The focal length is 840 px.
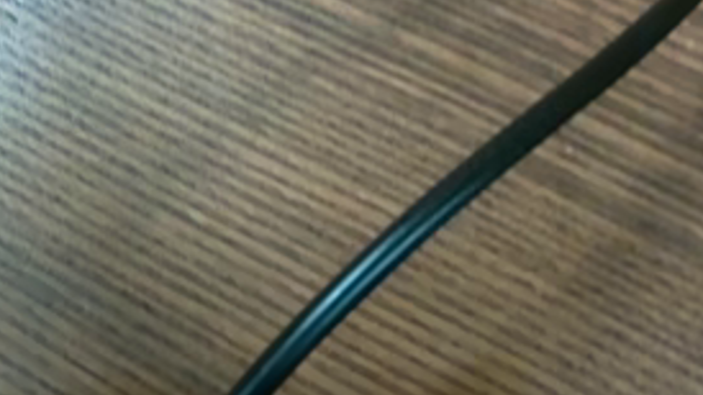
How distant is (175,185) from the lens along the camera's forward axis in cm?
11.6

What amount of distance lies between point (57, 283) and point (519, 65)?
0.071m

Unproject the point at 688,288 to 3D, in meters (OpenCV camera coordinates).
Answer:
(0.043, 0.012, 0.116)

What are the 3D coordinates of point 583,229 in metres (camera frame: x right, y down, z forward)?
(0.030, 0.004, 0.117)

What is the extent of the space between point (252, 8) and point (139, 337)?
50 millimetres

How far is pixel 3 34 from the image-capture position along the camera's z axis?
0.119 m

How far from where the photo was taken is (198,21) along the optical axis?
12.0cm

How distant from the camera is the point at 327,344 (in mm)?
113

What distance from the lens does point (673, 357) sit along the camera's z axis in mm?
114

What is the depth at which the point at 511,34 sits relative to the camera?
0.121 meters

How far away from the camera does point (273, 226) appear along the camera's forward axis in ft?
0.378

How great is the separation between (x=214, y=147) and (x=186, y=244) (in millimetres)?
14

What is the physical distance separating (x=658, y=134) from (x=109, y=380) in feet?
0.267

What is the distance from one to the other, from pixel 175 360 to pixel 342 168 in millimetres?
35

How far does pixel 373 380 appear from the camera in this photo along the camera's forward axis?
112mm

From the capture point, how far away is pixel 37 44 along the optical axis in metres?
0.119

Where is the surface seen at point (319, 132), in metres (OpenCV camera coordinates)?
(-0.005, -0.009, 0.118)

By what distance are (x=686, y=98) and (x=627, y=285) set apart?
27 mm
